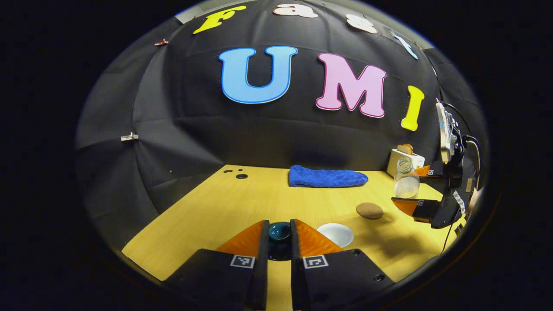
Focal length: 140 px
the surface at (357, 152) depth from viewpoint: 61.1 centimeters
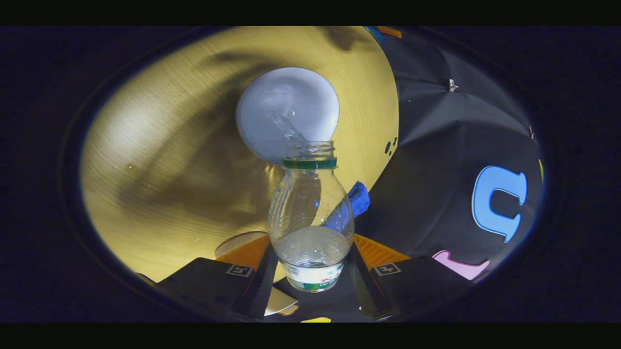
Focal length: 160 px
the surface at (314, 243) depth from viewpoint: 9.6 centimeters
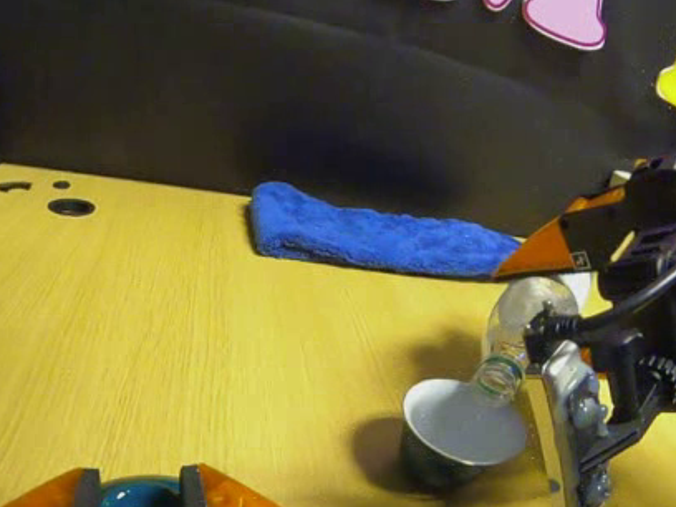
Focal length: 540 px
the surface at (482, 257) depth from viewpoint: 64.0 centimeters
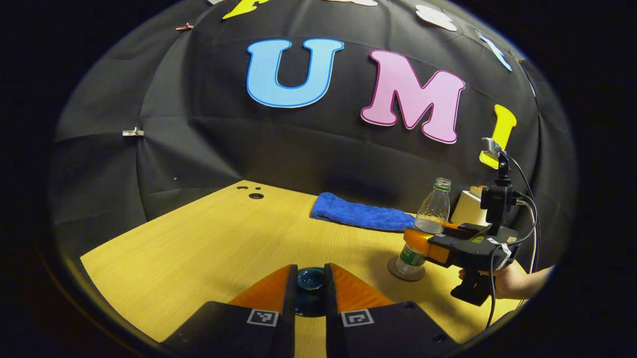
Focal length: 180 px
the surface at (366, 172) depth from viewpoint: 60.3 centimeters
